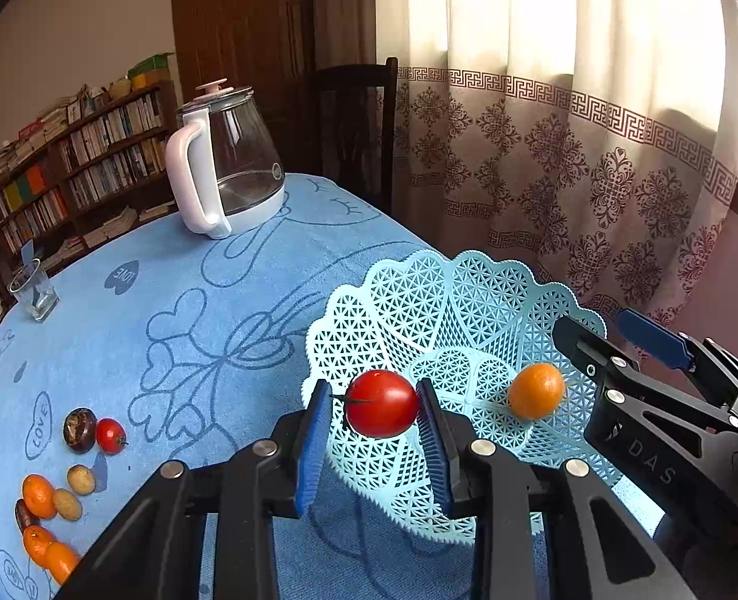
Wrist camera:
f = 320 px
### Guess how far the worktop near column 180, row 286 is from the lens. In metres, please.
0.313 m

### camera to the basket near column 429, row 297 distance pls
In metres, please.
0.254 m

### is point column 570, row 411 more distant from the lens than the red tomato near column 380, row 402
Yep

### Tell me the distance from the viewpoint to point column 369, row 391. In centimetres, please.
10.6 cm

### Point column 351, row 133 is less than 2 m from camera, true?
Yep

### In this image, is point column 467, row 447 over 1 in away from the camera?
Yep

